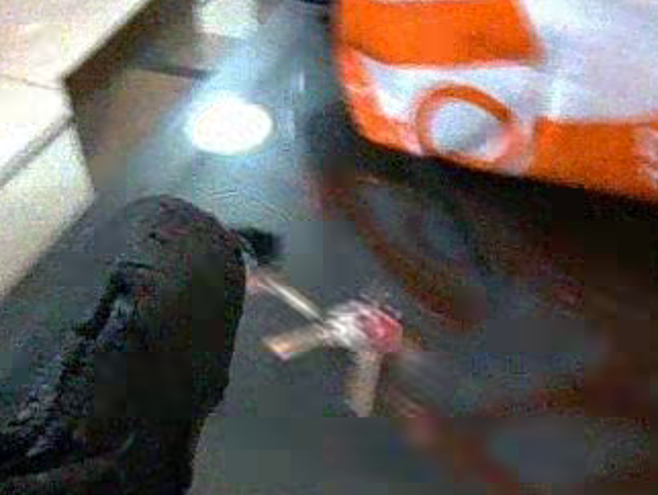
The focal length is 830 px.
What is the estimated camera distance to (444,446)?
30.0 cm

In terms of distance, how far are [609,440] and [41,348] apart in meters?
0.264

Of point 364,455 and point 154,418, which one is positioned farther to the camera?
point 364,455

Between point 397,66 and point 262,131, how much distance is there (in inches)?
3.52

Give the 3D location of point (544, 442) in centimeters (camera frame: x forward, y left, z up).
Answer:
(29.9, -7.8, -7.1)

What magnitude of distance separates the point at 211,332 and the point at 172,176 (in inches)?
12.94

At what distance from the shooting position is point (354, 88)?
39.8 cm

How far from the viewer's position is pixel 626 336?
0.328 m

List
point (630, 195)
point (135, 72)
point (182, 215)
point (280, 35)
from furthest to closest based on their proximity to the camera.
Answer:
point (135, 72) > point (280, 35) > point (630, 195) > point (182, 215)

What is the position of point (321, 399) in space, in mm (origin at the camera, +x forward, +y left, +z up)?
(315, 2, -56)

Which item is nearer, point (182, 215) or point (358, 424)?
point (182, 215)

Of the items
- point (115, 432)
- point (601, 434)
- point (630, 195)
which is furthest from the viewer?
point (630, 195)

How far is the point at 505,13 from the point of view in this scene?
0.333 metres

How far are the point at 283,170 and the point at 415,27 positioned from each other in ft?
0.323

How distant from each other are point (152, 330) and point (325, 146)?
0.348 m

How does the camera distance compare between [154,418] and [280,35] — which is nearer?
[154,418]

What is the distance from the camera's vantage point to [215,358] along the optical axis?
9.0 cm

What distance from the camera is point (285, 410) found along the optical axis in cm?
31.3

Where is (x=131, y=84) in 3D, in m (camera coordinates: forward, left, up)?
(1.044, 0.238, 0.200)

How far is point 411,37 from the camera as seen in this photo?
0.362m

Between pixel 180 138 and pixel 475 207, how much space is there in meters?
0.156

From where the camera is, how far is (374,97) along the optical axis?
1.292 ft

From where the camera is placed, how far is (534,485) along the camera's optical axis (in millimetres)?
288
